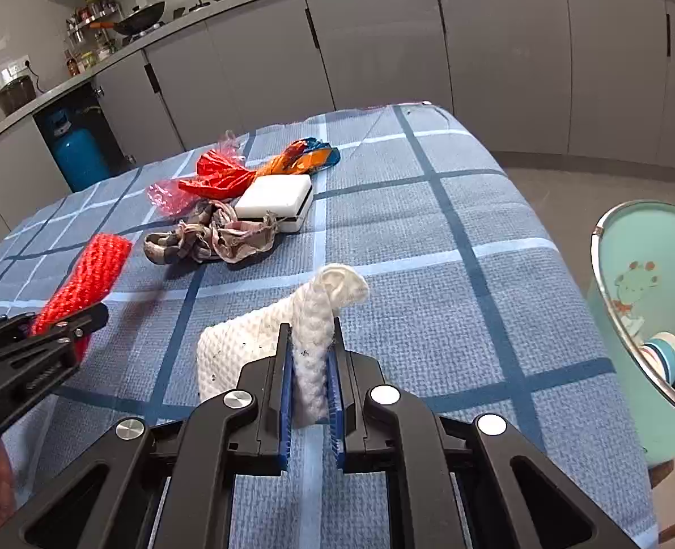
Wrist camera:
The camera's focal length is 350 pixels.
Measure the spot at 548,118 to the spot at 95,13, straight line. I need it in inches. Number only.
100.6
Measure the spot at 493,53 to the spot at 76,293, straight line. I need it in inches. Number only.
46.1
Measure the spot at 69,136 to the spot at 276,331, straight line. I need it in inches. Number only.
79.0
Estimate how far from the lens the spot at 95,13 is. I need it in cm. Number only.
135.6
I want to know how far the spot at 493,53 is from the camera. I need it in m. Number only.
0.852
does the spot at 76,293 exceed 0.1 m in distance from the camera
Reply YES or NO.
YES
